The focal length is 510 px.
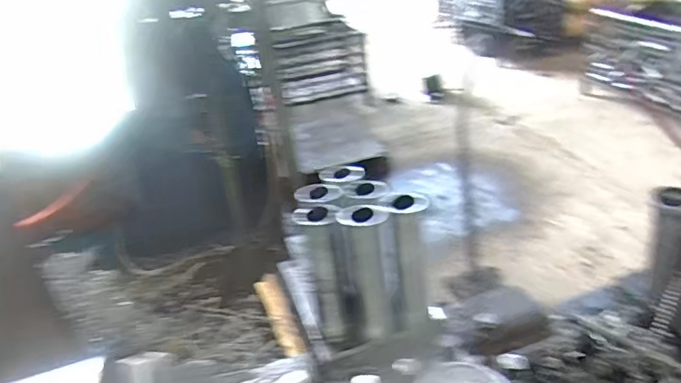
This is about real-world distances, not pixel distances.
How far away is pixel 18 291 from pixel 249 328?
3.655 feet

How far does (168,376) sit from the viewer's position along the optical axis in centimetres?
57.4

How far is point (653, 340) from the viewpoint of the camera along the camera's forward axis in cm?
71.5

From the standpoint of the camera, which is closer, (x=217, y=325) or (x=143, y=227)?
(x=217, y=325)

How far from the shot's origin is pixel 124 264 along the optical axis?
246.5 centimetres

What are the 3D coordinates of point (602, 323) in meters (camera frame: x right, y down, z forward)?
(0.388, 0.195, 0.758)

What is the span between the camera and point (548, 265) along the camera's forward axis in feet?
7.214

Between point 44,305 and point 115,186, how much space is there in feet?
5.421

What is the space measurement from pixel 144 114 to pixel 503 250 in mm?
1699

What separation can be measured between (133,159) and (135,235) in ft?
1.248

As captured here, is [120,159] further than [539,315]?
Yes

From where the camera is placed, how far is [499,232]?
2288 mm

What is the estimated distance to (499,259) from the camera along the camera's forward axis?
224.1 cm

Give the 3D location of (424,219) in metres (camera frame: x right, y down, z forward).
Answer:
(0.399, 0.133, 2.452)

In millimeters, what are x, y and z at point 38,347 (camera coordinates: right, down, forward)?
(-492, 254, 848)

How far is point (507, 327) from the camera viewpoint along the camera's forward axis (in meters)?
0.804

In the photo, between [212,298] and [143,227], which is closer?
[212,298]

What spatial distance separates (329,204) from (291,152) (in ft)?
5.708

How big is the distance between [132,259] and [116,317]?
97.5 centimetres

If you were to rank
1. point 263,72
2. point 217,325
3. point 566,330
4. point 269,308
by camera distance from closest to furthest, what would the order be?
point 566,330
point 217,325
point 269,308
point 263,72

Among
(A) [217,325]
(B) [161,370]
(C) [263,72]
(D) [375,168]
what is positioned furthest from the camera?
(D) [375,168]

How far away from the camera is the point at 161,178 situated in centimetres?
242.2

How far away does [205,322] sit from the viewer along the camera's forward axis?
1.819m
